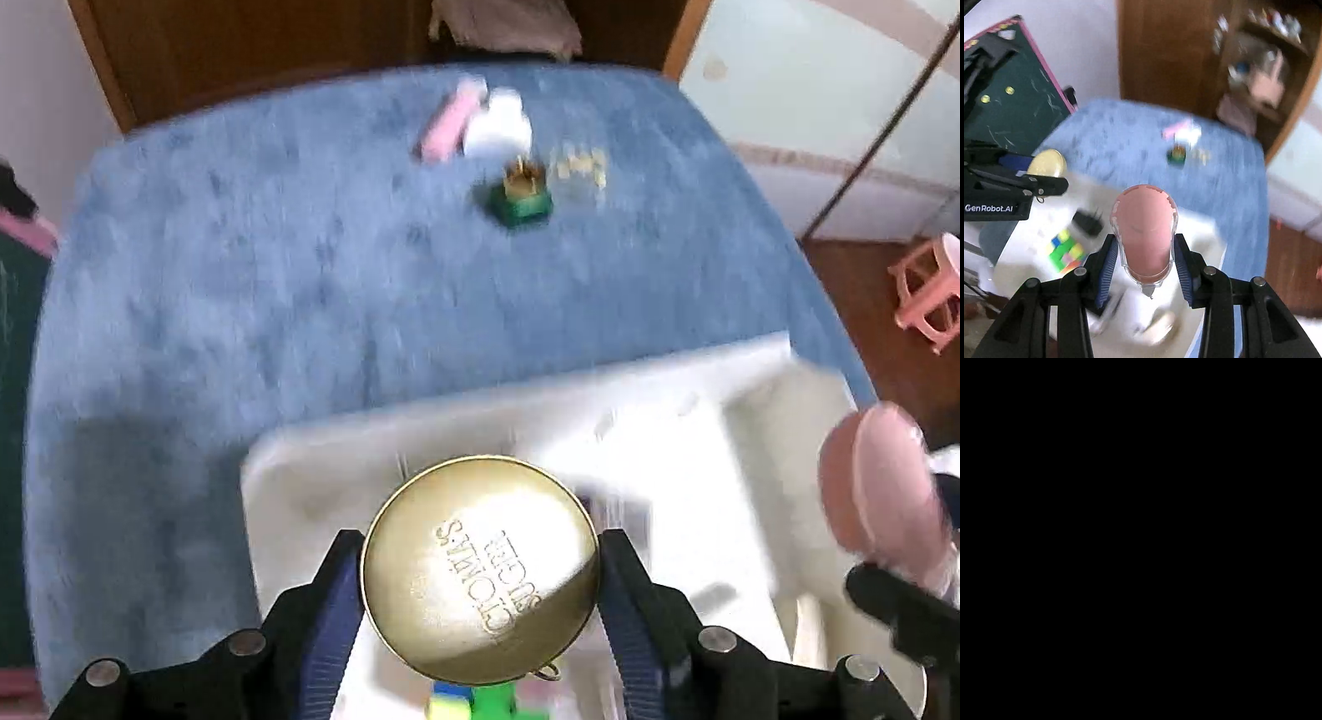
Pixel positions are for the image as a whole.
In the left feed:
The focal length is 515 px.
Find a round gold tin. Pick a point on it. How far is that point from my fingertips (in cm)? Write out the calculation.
Where the fingertips would meet: at (476, 546), depth ≈ 13.1 cm
Round gold tin: at (481, 584), depth ≈ 9.9 cm
Ahead = object depth - fingertip depth = 9.9 - 13.1 = -3.2 cm
Right of the fingertips ≈ 0.1 cm
Down from the fingertips ≈ 0.0 cm
Total distance = sqrt(ahead^2 + right^2 + down^2) = sqrt((-3.2)^2 + 0.1^2 + 0.0^2) = 3.2 cm
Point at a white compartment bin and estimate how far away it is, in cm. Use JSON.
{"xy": [309, 471], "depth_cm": 22.5}
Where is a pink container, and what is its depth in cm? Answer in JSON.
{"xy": [881, 505], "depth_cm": 10.2}
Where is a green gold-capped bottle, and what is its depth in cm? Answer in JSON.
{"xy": [520, 198], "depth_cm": 32.8}
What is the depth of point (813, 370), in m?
0.249
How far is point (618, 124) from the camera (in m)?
0.417
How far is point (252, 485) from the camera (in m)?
0.189
